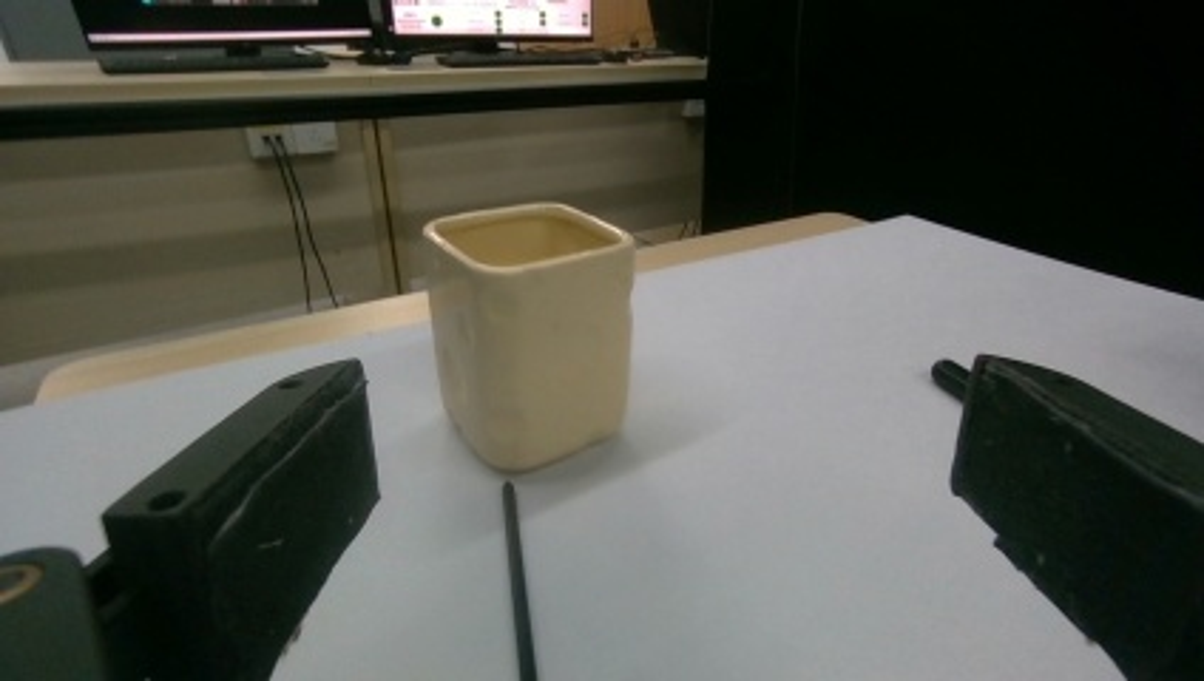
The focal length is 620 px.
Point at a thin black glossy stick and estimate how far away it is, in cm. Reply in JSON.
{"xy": [523, 639], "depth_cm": 22.0}
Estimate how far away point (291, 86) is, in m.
1.034
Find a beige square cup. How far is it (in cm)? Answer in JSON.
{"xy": [504, 319], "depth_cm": 25.3}
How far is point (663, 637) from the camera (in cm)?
22.5
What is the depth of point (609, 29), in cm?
196.6
